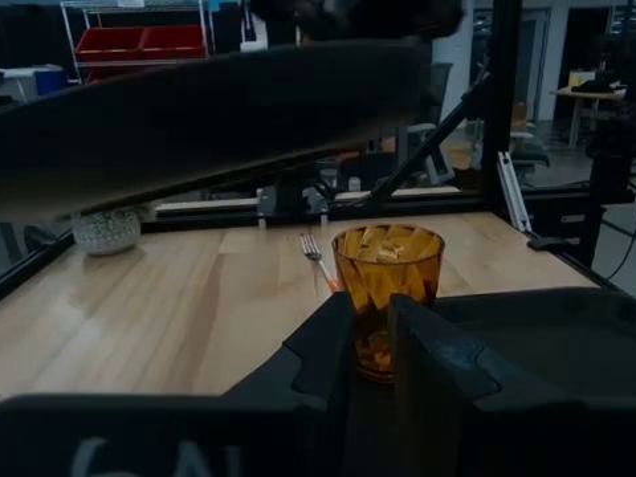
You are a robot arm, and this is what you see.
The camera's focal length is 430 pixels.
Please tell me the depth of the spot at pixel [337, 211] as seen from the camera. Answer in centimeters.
approximately 79.5 cm
